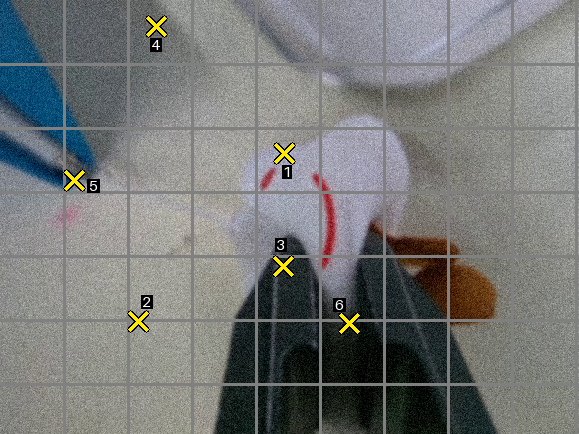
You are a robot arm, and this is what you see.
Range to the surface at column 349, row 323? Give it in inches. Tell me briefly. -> Close to 2.6 inches.
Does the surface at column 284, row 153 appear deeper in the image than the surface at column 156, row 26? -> no
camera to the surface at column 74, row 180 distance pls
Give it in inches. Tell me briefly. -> Close to 5.6 inches.
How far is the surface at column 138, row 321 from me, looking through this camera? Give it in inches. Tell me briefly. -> Close to 5.0 inches.
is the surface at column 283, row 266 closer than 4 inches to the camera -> yes
